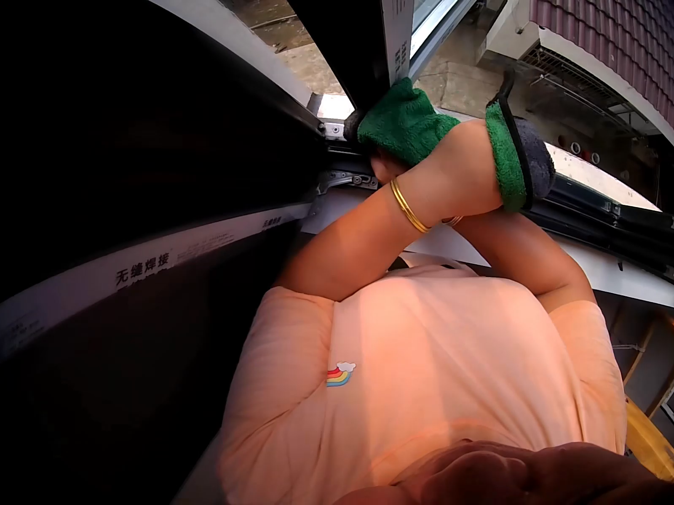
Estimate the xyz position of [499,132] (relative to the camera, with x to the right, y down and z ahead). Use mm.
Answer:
(129, -99, 163)

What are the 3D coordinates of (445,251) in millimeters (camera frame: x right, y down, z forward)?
(198, -3, 445)

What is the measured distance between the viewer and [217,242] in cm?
20.2

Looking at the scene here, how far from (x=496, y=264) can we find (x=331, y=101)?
40.7 centimetres

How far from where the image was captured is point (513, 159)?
156 mm

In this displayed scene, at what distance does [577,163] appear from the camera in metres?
0.334

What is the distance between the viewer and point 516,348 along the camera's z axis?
0.576ft

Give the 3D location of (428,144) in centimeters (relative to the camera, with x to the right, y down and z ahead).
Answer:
(9.2, -11.3, 24.0)

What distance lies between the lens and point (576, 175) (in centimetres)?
33.6

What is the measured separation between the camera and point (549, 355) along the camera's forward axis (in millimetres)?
161

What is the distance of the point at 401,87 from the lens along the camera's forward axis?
0.752ft

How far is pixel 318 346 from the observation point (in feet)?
0.734

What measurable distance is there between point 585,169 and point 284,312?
2.029 feet

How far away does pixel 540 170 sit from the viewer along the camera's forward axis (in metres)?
0.162
